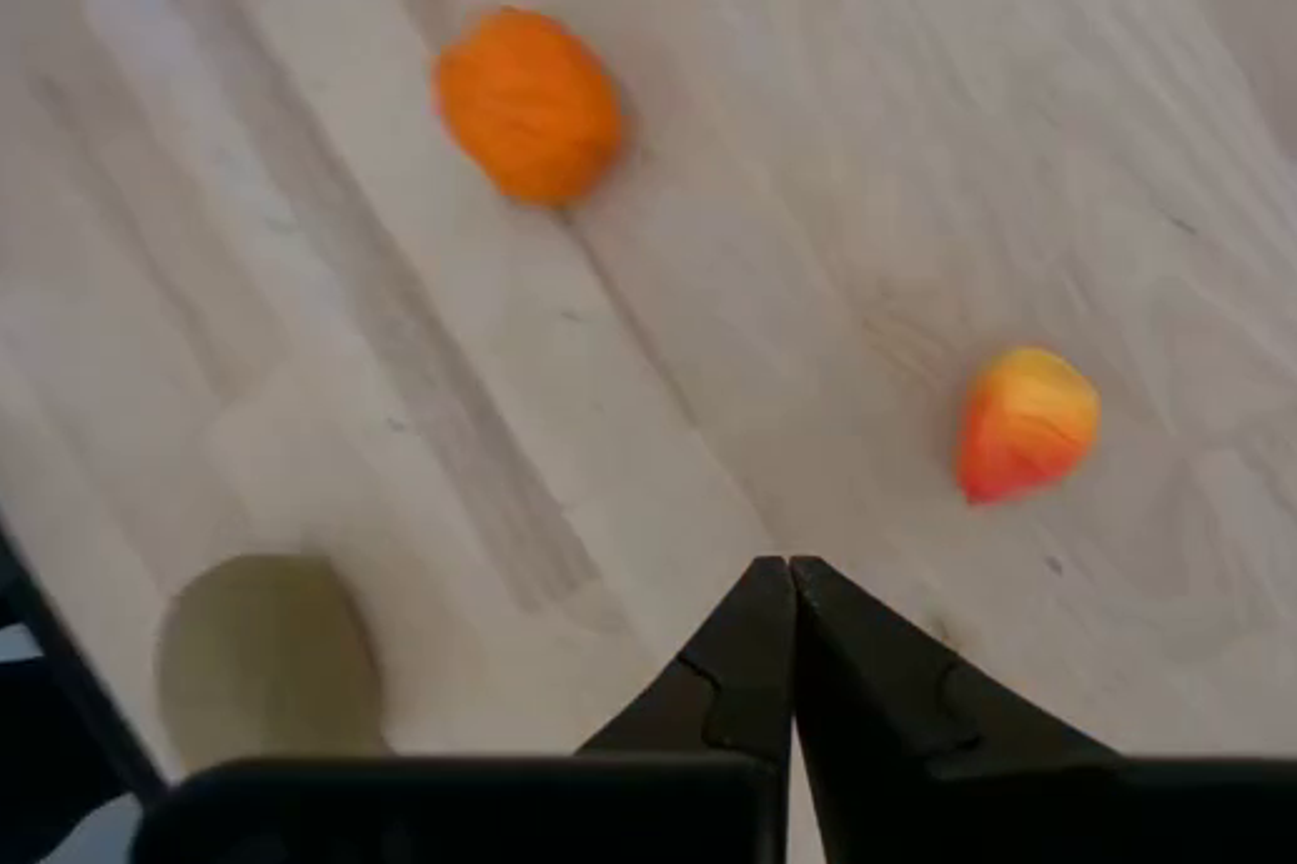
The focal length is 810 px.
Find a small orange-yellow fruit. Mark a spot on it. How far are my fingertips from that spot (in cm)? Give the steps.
Where the fingertips would meet: pixel (782, 589), depth: about 10.9 cm
Small orange-yellow fruit: pixel (527, 91), depth: about 17.3 cm
Forward = object depth - fingertip depth = 17.3 - 10.9 = 6.4 cm
Right of the fingertips: about -4.8 cm
Down from the fingertips: about -9.6 cm
Distance = sqrt(forward^2 + right^2 + down^2) = sqrt(6.4^2 + (-4.8)^2 + (-9.6)^2) = 12.5 cm
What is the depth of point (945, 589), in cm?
20.0
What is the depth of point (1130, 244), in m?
0.176
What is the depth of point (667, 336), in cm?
20.6
